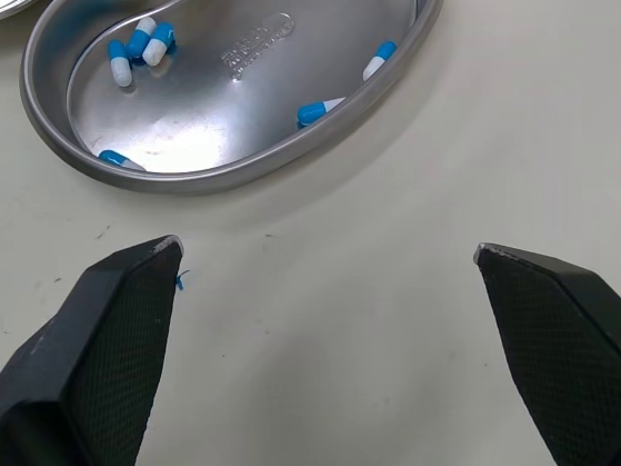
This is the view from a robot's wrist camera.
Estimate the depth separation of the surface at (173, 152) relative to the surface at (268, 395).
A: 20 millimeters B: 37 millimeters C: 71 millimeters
B
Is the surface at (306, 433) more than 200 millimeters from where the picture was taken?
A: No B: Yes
A
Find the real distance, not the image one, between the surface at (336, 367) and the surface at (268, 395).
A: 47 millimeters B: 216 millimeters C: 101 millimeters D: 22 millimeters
D
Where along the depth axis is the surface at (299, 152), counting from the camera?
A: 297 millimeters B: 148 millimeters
B
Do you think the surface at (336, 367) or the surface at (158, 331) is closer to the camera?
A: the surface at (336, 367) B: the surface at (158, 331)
B
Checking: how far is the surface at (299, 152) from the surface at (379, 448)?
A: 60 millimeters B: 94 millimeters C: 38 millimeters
B
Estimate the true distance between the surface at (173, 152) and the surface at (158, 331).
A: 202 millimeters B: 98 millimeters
B
